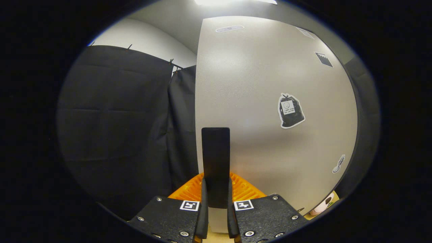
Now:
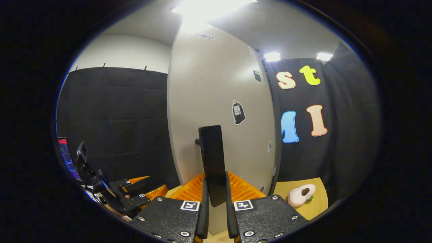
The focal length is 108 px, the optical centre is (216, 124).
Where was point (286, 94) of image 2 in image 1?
hidden
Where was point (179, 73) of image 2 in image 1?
moved
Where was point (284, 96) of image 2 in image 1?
hidden
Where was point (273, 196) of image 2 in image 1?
on the gripper
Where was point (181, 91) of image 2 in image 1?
moved
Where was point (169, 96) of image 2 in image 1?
moved
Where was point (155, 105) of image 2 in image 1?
[134, 93]
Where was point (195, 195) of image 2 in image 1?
on the gripper
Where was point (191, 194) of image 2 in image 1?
on the gripper
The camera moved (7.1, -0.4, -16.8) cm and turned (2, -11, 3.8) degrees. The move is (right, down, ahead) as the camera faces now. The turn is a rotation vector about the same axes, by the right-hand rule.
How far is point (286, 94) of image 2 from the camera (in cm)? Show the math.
Same point in image 1: hidden, so can't triangulate
Depth by eye: about 75.0 cm
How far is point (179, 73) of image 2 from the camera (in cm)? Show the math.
Same point in image 1: it moved, so can't triangulate
Depth by eye: about 13.1 cm
